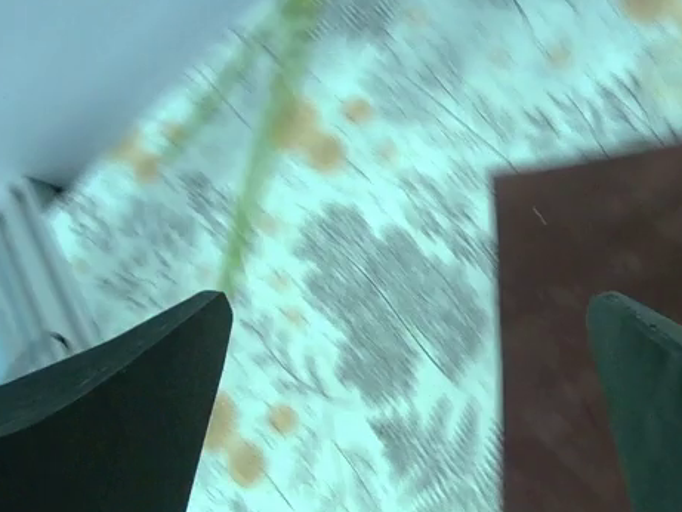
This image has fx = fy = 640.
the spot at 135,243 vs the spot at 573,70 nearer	the spot at 573,70
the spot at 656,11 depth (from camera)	375 mm
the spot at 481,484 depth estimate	364 mm
